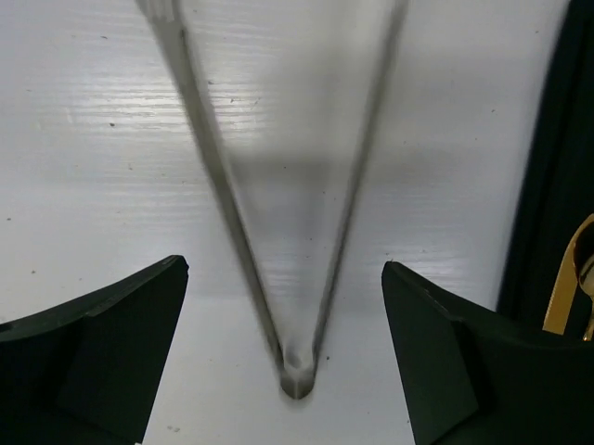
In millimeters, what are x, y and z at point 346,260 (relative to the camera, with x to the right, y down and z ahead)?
(30, 21, 220)

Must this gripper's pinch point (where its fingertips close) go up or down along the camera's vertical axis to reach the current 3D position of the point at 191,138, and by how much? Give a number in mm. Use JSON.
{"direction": "up", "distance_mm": 64}

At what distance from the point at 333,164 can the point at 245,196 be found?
2.06 inches

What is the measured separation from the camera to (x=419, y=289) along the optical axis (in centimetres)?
10.8

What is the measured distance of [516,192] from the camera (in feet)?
0.687

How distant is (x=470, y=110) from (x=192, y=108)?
0.149 m

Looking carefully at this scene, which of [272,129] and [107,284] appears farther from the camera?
[107,284]

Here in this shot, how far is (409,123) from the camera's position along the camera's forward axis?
0.647ft

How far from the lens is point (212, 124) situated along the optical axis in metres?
0.194

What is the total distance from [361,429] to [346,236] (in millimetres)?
149

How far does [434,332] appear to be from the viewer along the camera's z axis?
0.308 feet

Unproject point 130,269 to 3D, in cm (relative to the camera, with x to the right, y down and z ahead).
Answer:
(-10.0, 2.6, 21.7)

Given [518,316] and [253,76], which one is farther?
[518,316]

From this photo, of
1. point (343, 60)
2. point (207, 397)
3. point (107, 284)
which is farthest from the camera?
point (207, 397)

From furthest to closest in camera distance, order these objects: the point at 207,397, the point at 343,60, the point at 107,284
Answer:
the point at 207,397 → the point at 107,284 → the point at 343,60

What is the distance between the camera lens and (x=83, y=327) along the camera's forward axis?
0.081 meters

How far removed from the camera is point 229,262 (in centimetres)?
21.8

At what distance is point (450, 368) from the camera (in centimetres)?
8.4

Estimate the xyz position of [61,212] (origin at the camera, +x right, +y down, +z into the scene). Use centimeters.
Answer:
(-13.4, -0.8, 20.5)

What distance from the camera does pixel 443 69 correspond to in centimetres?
18.9

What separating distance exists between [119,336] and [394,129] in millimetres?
165

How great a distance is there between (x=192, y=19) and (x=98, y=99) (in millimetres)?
64

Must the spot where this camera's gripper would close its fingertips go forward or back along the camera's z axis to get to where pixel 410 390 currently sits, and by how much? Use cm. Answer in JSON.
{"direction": "back", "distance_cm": 3.5}

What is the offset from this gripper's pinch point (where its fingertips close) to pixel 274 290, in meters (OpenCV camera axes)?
(-0.008, 0.023, 0.075)

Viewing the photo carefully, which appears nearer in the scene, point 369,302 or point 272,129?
point 272,129

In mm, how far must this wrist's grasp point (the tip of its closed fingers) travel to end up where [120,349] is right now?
69
